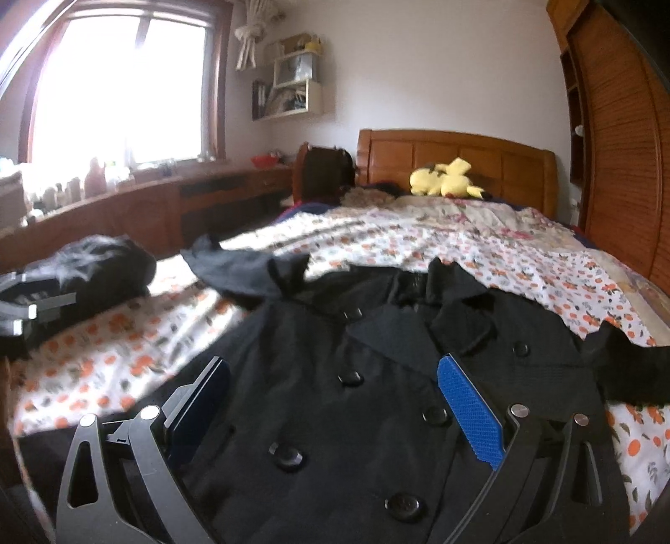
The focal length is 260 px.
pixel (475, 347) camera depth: 27.7 cm
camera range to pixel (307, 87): 151.8 cm
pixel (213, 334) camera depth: 31.5 cm
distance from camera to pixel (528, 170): 123.1 cm
